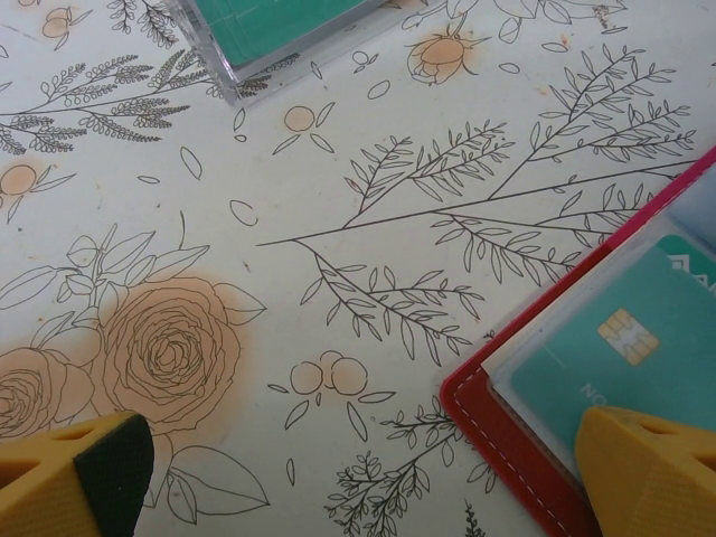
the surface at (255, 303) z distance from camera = 117 mm
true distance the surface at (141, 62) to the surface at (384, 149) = 89 mm
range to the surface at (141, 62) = 146 mm
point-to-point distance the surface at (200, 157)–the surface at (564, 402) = 118 mm
